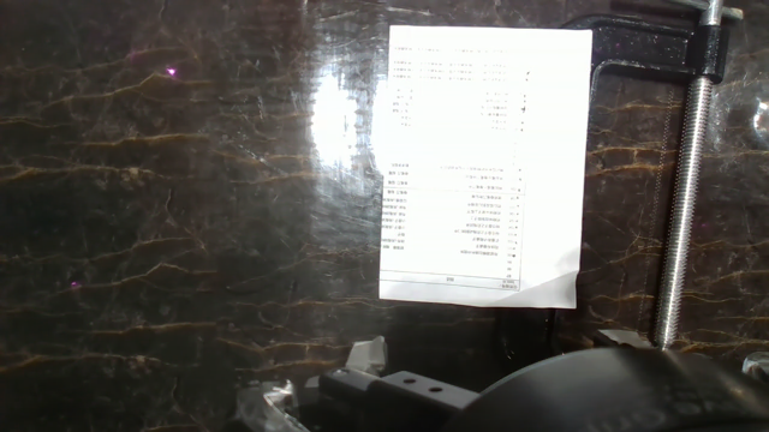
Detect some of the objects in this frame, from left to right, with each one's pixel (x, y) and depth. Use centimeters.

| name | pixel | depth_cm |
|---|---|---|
| white printed paper | [481, 156] | 41.4 |
| black metal clamp | [635, 47] | 40.8 |

